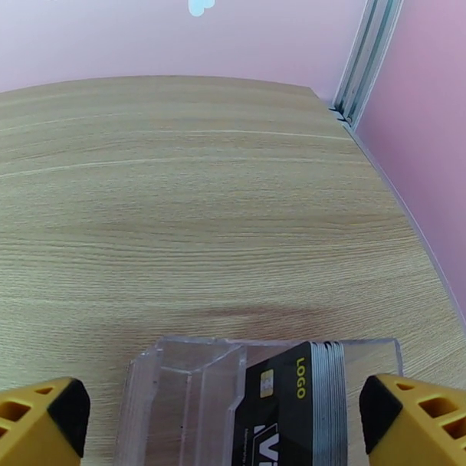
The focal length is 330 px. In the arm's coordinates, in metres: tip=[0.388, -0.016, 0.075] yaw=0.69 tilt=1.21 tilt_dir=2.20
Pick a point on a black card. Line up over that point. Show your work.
Black card: at (272, 429)
Going straight down, the gripper lands at: (204, 430)
Offset right in the image: about 0.020 m
Offset up in the image: about -0.007 m
Image right, in the arm's axes = (cos(yaw), sin(yaw)) = (cos(0.69), sin(0.69)) = (0.771, 0.637)
Image up, in the arm's axes = (-sin(yaw), cos(yaw)) = (-0.637, 0.771)
Move = offset right * image right + offset up * image up = 0.020 * (0.771, 0.637) + (-0.007) * (-0.637, 0.771) = (0.020, 0.007) m
Goal = tip + move = (0.388, -0.016) + (0.020, 0.007) = (0.408, -0.009) m
Length of the move = sqrt(0.020^2 + 0.007^2) = 0.021 m
Lined up already (within 0.02 m)? 0.021 >= 0.02, so no
